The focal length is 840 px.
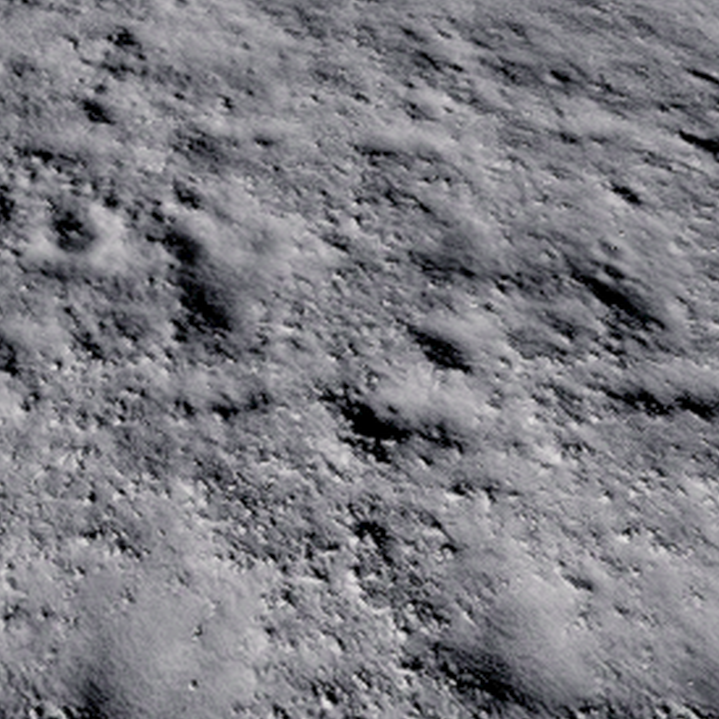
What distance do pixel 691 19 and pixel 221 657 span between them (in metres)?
11.1

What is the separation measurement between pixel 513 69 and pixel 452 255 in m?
4.00

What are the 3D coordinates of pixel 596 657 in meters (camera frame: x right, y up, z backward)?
(1.63, -2.01, -6.02)

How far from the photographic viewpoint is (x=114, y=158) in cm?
991

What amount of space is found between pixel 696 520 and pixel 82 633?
4.65 meters

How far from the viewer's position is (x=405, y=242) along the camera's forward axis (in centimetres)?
886

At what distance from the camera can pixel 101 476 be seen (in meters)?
6.99

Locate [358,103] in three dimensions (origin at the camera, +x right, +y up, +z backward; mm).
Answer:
(-12, 3373, -10676)

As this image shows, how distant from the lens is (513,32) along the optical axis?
1191cm

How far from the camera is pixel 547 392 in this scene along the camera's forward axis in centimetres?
753

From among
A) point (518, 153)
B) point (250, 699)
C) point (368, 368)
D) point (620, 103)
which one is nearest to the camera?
point (250, 699)

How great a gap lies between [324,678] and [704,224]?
6.21m

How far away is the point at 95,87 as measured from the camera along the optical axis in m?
11.0

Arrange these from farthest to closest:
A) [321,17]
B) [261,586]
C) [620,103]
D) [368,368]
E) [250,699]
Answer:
[321,17] → [620,103] → [368,368] → [261,586] → [250,699]

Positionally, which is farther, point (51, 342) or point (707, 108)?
point (707, 108)

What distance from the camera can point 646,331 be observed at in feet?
26.2

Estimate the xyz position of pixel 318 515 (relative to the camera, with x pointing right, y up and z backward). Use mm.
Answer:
(-316, -1188, -6745)

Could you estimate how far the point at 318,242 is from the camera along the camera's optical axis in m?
8.87

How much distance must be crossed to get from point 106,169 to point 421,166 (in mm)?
3734

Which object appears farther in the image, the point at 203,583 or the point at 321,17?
the point at 321,17

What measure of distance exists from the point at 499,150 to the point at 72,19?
7017 mm

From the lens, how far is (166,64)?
11.4 meters

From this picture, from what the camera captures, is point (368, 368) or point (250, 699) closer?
point (250, 699)
